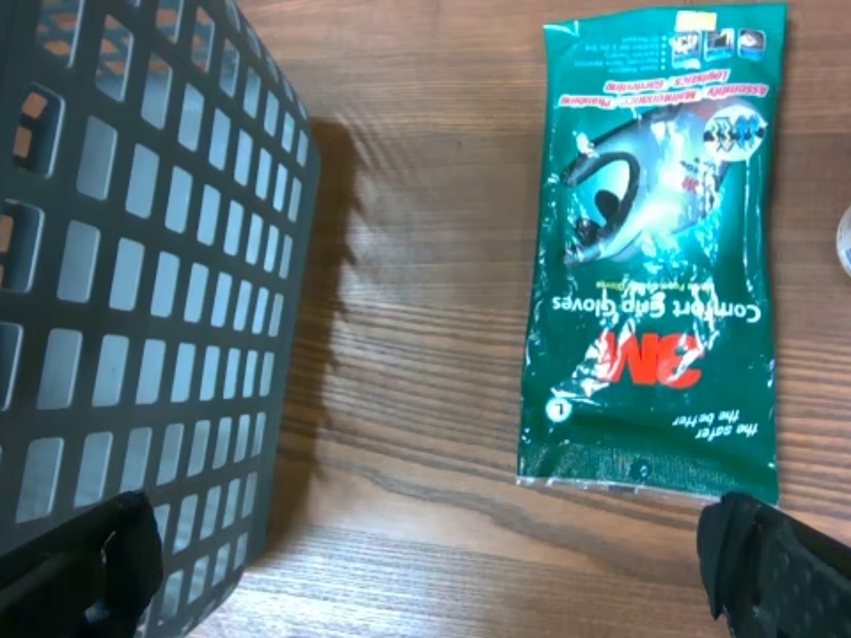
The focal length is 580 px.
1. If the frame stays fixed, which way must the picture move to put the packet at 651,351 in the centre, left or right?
Left.
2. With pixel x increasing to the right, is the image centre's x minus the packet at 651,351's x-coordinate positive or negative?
Negative.
